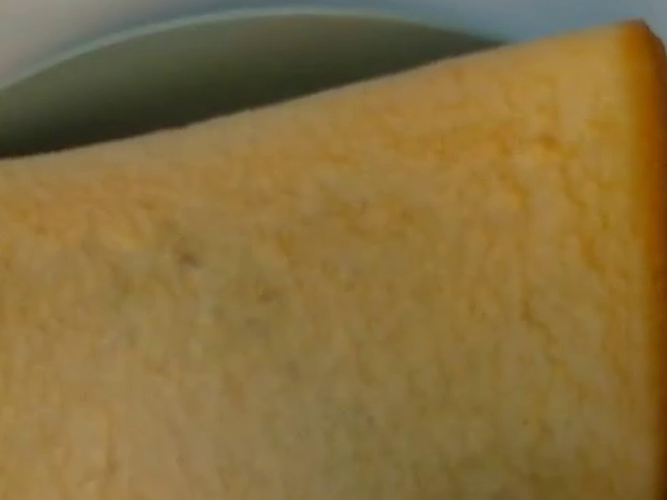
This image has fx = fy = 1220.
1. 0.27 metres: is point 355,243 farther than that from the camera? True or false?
false
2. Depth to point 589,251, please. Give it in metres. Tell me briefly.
Looks like 0.135 metres.
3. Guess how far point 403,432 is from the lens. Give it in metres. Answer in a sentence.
Its depth is about 0.134 metres.
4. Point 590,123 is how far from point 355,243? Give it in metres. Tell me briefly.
Roughly 0.028 metres in a straight line.
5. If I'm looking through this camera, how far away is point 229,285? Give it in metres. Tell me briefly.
Around 0.140 metres.
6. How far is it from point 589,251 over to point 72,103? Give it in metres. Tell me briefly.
Roughly 0.085 metres in a straight line.
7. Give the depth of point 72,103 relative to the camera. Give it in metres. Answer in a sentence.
The camera is 0.184 metres from point 72,103.
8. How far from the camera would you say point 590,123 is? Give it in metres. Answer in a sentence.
It's about 0.139 metres away.
